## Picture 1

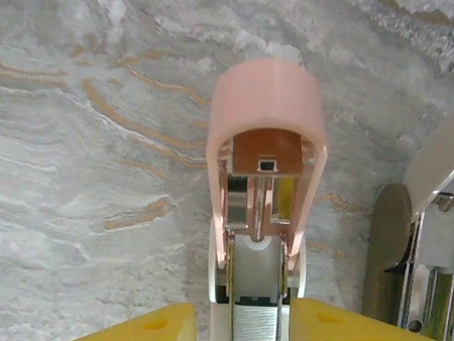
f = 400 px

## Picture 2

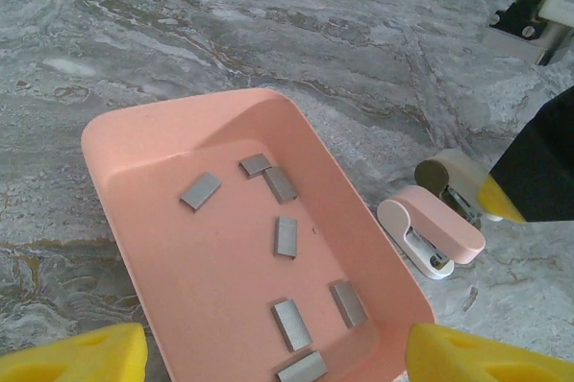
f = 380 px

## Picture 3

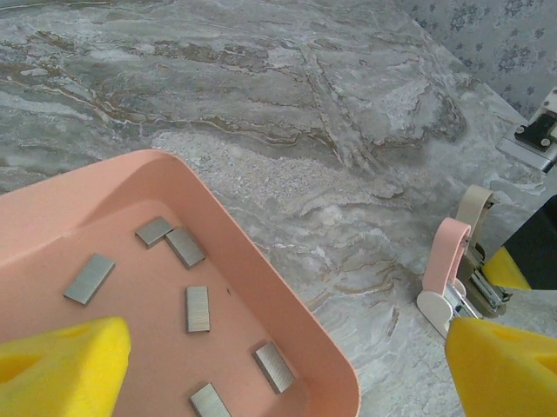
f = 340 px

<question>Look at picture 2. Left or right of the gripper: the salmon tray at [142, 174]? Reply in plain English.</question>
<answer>With the gripper as reference, the salmon tray at [142, 174] sits to the left.</answer>
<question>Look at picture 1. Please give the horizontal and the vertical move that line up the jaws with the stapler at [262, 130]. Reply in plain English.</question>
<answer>In the plane at right angles to the fingers, the tool must move to align with the stapler at [262, 130] by 0.3 centimeters right and 4.8 centimeters up.</answer>
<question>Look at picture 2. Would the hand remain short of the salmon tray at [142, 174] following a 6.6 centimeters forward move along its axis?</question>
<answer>yes</answer>
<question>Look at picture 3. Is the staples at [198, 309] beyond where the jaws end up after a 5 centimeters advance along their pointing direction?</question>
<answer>yes</answer>
